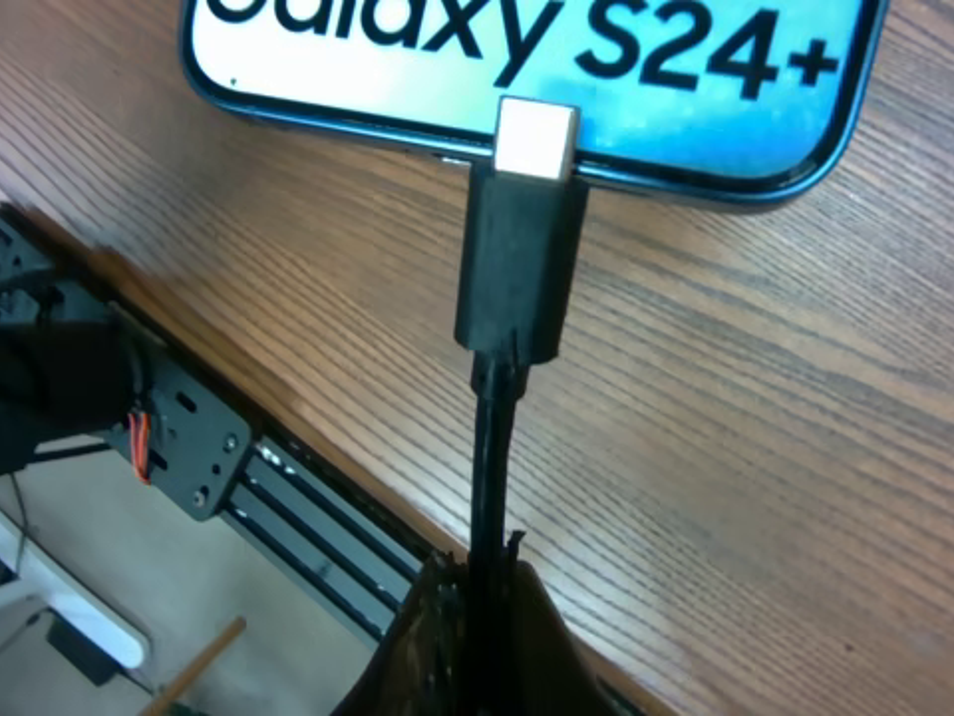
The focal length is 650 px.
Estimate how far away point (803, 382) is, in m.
0.282
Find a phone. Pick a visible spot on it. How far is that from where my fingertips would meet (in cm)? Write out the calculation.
Where the fingertips would meet: pixel (493, 592), depth ≈ 9.5 cm
Phone: pixel (714, 86), depth ≈ 6.2 cm
Ahead = object depth - fingertip depth = 6.2 - 9.5 = -3.3 cm
Right of the fingertips ≈ 2.2 cm
Down from the fingertips ≈ -6.1 cm
Distance = √(ahead² + right² + down²) = √((-3.3)² + 2.2² + (-6.1)²) = 7.3 cm
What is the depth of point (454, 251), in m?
0.328
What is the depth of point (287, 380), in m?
0.365
